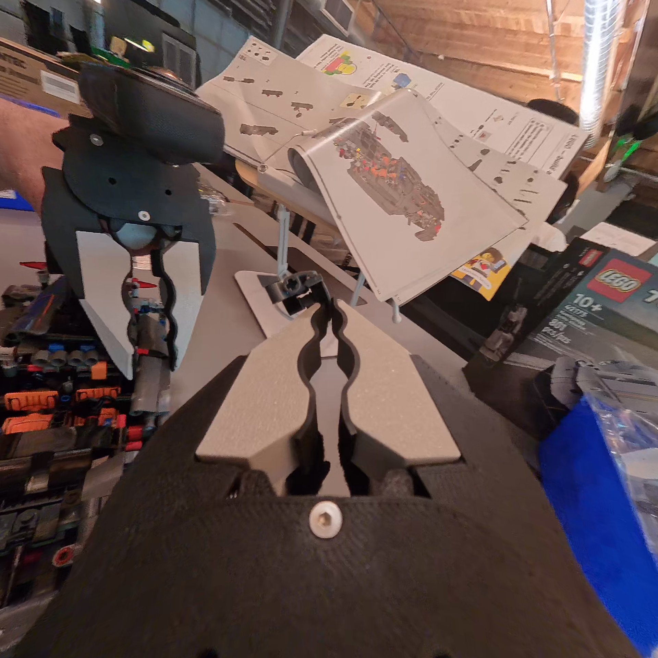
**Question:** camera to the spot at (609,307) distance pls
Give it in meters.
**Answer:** It's about 0.334 m away.

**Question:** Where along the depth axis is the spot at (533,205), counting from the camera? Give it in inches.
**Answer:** I'd estimate 12.7 in.

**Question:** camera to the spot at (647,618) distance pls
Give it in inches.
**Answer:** Approximately 6.1 in.

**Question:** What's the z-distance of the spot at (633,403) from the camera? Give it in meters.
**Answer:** 0.342 m, roughly.

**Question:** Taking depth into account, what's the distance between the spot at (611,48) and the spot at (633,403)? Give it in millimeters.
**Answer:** My estimate is 4305 mm.

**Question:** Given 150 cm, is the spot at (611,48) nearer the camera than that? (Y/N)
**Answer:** N

